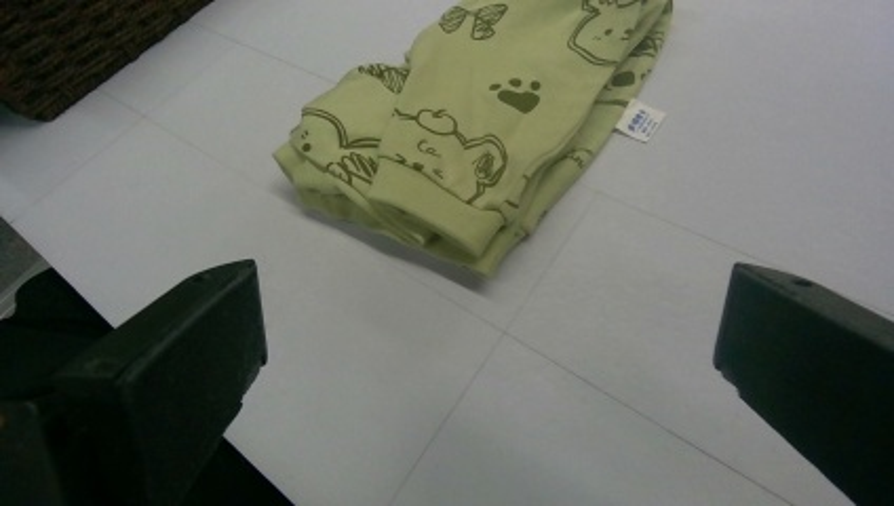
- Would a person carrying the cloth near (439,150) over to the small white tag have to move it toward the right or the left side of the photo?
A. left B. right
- B.
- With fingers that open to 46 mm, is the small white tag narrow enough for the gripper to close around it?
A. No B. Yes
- B.
